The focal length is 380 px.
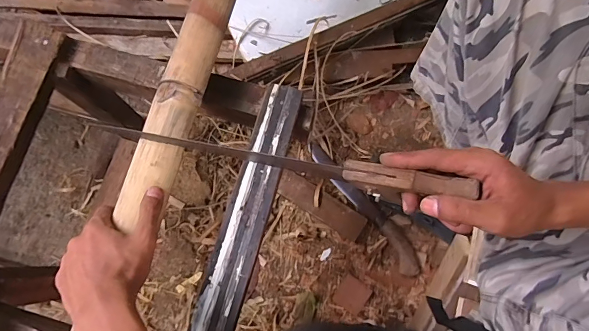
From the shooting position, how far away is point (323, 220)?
2.617 ft

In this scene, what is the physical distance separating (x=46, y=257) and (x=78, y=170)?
0.635 feet

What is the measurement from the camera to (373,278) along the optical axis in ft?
2.603

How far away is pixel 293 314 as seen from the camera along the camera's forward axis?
776mm

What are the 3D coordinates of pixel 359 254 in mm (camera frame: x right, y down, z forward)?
(138, 189, 801)

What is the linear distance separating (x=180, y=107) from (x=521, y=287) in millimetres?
431

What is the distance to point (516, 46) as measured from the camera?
37.7 centimetres

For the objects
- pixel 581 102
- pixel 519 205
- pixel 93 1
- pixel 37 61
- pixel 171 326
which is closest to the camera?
pixel 519 205

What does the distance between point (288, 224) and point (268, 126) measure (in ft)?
1.267

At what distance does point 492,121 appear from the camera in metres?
0.441

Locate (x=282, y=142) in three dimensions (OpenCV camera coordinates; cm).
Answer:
(-1.6, -2.9, 48.0)

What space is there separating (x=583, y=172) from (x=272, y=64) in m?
0.560

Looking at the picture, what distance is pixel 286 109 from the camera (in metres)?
0.489

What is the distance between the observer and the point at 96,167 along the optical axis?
82.0 centimetres

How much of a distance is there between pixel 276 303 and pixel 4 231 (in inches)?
23.69

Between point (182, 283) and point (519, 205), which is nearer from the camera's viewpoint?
point (519, 205)

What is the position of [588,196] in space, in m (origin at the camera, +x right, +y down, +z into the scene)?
(0.255, 0.027, 0.329)

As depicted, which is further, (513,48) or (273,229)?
(273,229)

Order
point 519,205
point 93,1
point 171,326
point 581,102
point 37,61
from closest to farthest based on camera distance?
point 519,205 → point 581,102 → point 37,61 → point 171,326 → point 93,1

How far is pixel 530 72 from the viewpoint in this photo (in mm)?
380

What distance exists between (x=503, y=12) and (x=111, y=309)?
458mm

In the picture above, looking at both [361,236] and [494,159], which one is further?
[361,236]

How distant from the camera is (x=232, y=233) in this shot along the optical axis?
450 millimetres
